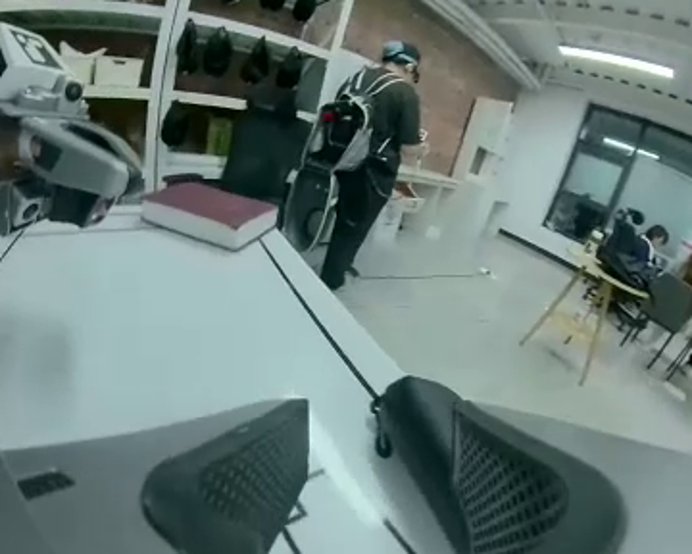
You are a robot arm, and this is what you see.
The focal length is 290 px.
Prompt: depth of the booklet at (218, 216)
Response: The booklet at (218, 216) sits 0.47 metres from the camera.

